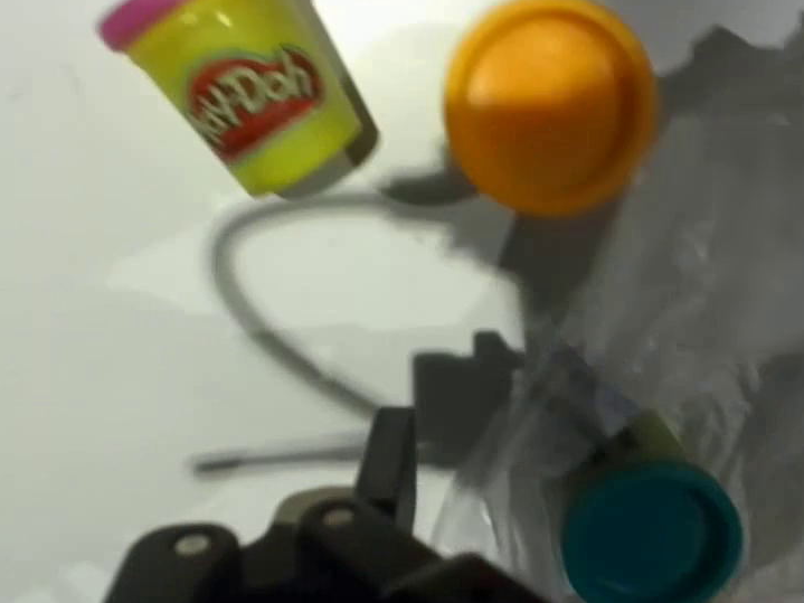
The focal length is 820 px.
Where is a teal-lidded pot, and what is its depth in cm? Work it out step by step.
Location: (651, 527)
Edges: (578, 593), (710, 476)
Apparent span = √((710 - 578)² + (593 - 476)²) = 176 px
Actual span ≈ 5.0 cm
Distance from the camera = focal length × actual span / apparent span = 820 × 5.0 / 176 = 23.3 cm
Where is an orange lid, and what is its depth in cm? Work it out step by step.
Location: (551, 93)
Edges: (445, 104), (655, 104)
Apparent span = 655 - 445 = 210 px
Actual span ≈ 5.0 cm
Distance from the camera = focal length × actual span / apparent span = 820 × 5.0 / 210 = 19.5 cm
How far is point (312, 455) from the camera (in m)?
0.28
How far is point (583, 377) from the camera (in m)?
0.24
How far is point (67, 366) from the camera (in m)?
0.27
